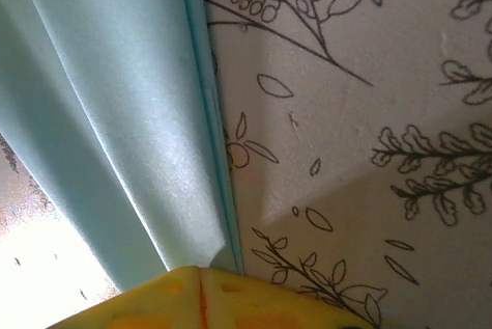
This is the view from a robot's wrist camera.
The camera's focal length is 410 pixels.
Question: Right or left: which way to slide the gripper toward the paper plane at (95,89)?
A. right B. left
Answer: B. left

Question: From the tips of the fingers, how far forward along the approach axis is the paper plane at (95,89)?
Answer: 1.1 centimetres

